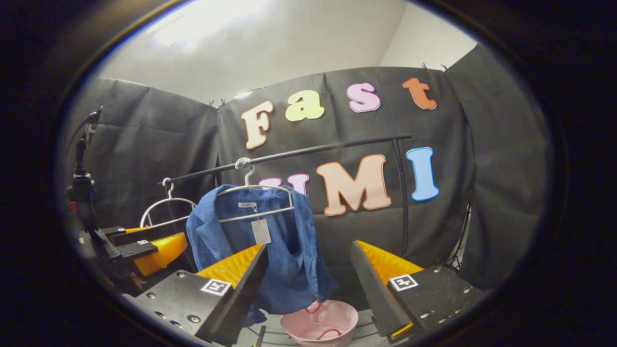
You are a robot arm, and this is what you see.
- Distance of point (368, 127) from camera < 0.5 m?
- No.
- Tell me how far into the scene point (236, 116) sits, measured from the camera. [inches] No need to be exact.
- 43 in.
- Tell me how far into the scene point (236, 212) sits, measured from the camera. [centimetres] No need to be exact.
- 42 cm.
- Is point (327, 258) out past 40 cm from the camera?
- Yes.
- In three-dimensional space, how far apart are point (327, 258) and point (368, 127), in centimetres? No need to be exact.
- 84 cm.
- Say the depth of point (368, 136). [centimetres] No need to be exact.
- 80 cm.
